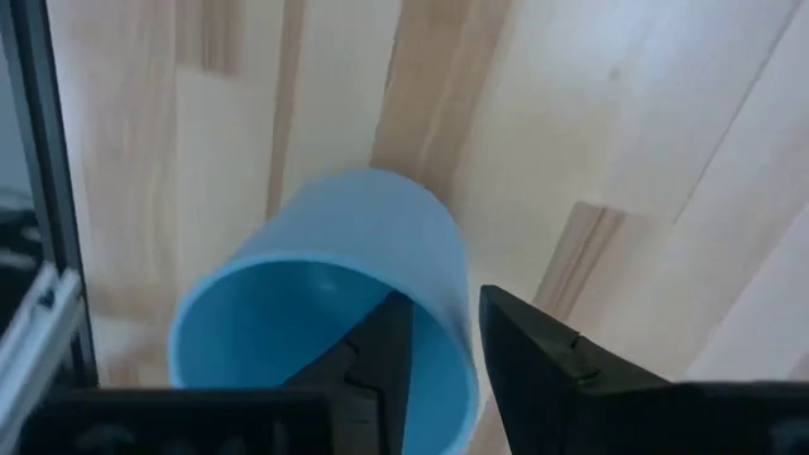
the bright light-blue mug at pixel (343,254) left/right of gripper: left
